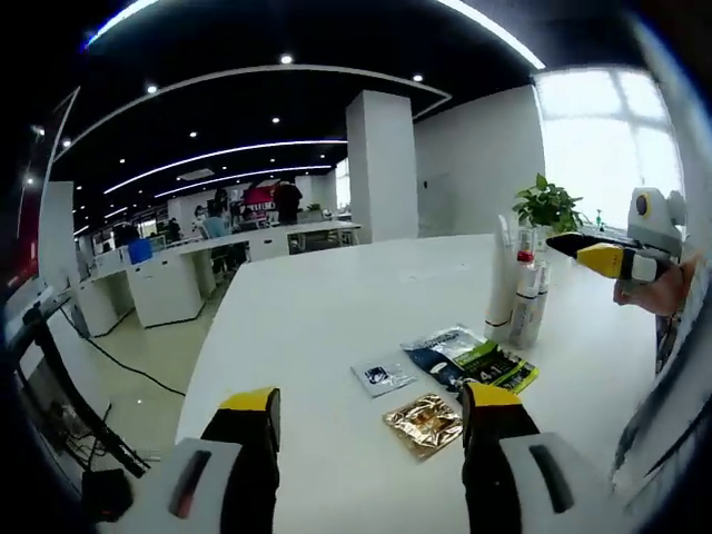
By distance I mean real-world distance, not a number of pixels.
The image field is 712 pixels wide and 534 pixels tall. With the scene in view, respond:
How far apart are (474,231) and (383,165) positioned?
144.2 centimetres

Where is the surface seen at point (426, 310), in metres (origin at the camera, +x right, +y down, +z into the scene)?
(0.109, 0.053, 0.413)

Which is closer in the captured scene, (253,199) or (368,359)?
(368,359)

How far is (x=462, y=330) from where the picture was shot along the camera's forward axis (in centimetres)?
33.0

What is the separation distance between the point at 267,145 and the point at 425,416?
4920 millimetres

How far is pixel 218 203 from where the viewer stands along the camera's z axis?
373.0cm

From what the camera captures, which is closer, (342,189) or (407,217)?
(407,217)

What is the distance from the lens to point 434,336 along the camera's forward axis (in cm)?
32.6

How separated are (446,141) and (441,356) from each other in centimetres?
354.0

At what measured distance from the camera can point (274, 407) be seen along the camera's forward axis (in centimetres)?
8.9

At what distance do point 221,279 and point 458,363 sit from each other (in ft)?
12.33

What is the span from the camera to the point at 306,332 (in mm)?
365

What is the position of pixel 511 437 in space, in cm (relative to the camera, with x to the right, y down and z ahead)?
(5.0, 5.4, 5.6)

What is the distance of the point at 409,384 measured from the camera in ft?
0.79

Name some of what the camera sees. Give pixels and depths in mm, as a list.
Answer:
- tall white tube (500, 278): 273 mm
- red collar (525, 257): 270 mm
- white table (335, 312): 434 mm

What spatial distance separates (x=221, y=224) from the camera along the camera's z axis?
116.53 inches

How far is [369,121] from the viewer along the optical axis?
7.894ft

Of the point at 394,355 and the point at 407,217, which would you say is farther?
the point at 407,217
